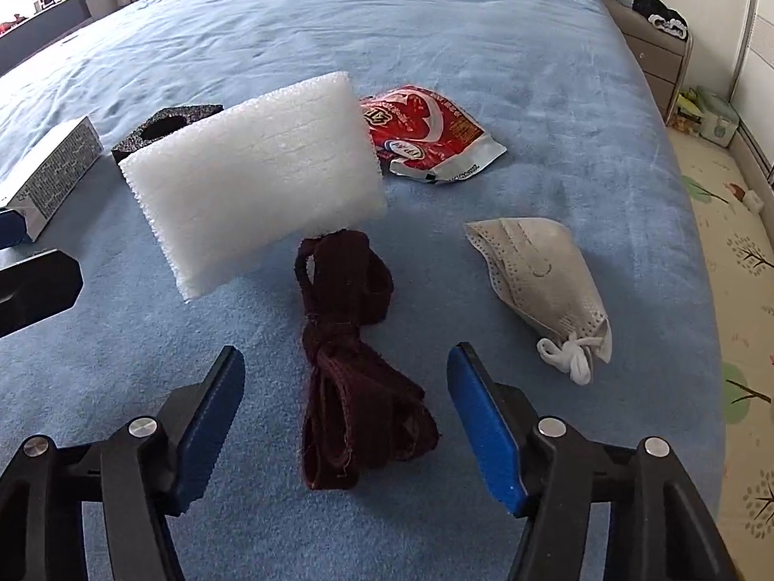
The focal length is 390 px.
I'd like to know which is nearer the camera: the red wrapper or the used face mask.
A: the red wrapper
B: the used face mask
B
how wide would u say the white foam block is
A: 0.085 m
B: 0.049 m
B
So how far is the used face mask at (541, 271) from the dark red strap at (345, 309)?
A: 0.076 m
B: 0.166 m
A
